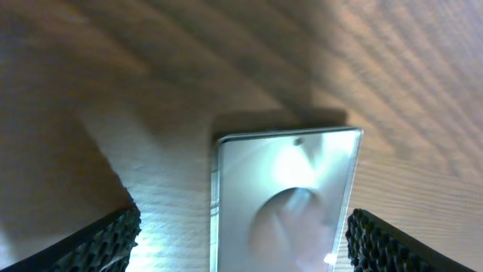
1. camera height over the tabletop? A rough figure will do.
It's 9 centimetres up.
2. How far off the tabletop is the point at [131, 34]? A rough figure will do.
Its height is 0 centimetres.
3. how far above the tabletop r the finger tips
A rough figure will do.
The tips are 2 centimetres up.
